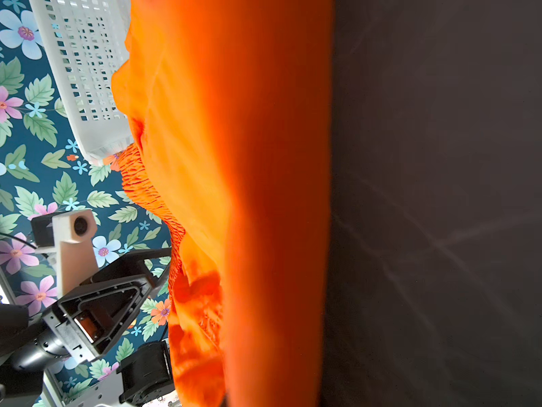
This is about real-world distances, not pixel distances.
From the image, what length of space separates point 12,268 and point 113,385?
0.78 metres

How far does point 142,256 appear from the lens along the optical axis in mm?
291

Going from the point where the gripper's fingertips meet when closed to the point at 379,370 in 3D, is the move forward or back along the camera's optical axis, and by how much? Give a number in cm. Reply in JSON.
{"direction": "back", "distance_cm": 3.3}

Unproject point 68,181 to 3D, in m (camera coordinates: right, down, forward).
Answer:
(-0.522, -0.053, 0.568)

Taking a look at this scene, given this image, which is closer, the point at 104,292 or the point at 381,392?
the point at 381,392

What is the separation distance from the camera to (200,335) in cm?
13.0

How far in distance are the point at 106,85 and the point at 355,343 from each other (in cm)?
44.1

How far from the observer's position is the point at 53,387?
0.67 m

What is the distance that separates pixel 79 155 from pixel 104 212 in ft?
0.51

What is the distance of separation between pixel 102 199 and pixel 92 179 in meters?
0.06

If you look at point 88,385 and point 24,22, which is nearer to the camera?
point 24,22

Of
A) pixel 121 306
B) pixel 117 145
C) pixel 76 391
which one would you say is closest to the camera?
pixel 121 306

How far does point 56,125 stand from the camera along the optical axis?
20.84 inches

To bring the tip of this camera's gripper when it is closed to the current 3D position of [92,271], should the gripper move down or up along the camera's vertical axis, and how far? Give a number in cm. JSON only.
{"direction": "down", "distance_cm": 2.7}

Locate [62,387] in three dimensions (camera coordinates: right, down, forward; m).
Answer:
(-0.640, 0.526, 0.693)

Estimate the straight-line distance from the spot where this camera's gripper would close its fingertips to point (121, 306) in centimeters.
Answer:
22.2

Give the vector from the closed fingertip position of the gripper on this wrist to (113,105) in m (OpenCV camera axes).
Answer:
(-0.245, -0.192, 0.250)

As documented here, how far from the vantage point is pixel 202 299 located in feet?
0.45

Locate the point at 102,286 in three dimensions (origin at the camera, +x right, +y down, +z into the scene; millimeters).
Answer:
(-163, 75, 216)

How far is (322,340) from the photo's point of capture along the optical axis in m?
0.07

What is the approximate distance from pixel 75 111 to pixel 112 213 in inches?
15.93

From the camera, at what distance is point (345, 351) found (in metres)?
0.07

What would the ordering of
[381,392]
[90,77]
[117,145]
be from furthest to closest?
[117,145] > [90,77] > [381,392]

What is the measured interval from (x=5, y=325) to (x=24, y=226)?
18.33 inches

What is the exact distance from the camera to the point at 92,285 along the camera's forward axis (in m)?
0.22

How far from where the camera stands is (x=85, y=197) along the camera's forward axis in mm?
597

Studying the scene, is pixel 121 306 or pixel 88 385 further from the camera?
pixel 88 385
